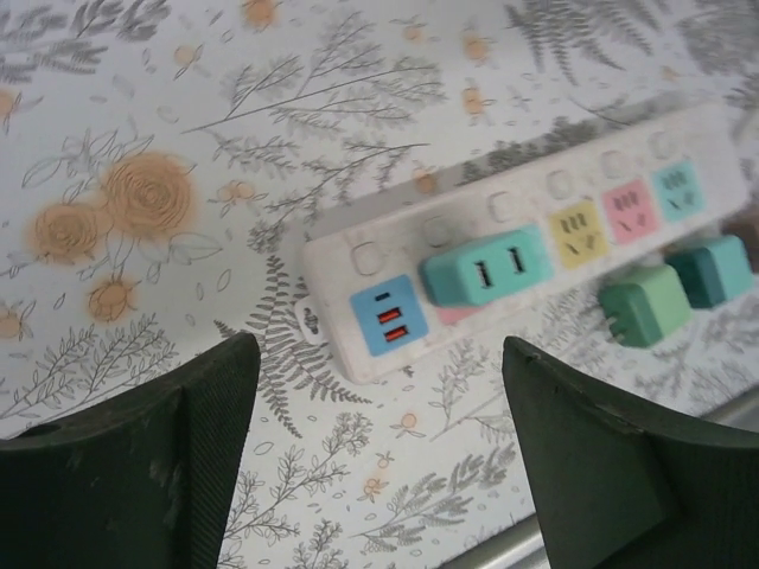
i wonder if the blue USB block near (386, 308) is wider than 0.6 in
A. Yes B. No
A
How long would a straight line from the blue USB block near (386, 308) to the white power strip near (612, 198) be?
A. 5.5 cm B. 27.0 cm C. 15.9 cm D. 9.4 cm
C
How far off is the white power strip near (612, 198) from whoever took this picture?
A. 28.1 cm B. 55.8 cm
A
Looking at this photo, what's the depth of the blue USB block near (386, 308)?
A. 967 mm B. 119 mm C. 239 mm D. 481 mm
C
